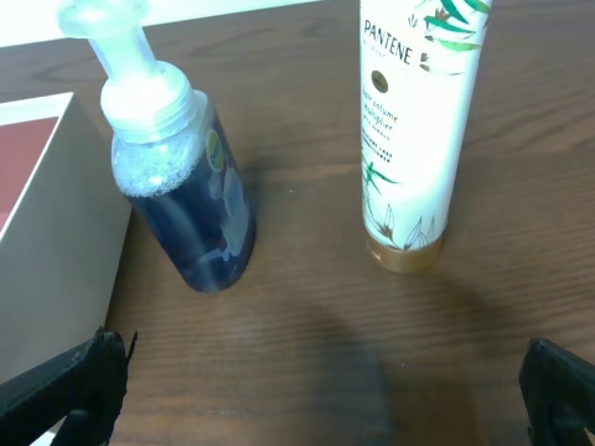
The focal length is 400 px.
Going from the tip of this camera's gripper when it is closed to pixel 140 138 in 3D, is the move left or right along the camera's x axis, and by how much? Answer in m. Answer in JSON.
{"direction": "left", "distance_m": 0.076}

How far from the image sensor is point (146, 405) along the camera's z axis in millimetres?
221

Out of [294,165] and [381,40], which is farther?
[294,165]

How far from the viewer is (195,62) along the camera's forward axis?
1.535ft

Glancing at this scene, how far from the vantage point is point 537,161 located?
287mm

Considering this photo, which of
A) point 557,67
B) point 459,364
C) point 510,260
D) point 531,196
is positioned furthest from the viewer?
point 557,67

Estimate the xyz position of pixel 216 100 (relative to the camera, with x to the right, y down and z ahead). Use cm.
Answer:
(-8.1, -12.2, 40.7)

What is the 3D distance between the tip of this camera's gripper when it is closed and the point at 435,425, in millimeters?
130

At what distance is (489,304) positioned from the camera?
22.4 centimetres

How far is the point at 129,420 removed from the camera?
218 millimetres

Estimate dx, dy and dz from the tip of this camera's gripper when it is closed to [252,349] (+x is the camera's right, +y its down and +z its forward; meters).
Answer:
(-0.031, 0.038, 0.137)

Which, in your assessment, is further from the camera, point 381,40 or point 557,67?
point 557,67

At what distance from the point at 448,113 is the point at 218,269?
6.20 inches

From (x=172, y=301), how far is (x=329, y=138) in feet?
0.595

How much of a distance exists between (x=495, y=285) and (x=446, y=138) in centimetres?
10.9

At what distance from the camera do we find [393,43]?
14.3 centimetres

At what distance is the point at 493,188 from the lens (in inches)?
10.93

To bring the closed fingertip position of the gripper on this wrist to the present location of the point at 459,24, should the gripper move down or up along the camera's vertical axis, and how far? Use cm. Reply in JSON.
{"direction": "up", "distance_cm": 10.1}

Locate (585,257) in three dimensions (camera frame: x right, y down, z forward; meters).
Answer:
(0.175, 0.021, 0.232)

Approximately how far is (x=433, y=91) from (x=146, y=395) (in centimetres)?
21.1

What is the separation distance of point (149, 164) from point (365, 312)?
14.1 centimetres

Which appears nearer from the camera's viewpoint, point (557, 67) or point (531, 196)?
point (531, 196)

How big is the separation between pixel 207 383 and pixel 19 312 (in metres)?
0.096

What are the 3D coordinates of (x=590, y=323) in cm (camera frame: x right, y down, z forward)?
(15.9, 5.5, 20.6)

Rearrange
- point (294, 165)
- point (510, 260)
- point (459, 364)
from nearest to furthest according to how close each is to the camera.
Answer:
point (459, 364) < point (510, 260) < point (294, 165)

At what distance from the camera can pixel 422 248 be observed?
226 mm

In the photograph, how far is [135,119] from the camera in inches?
7.12
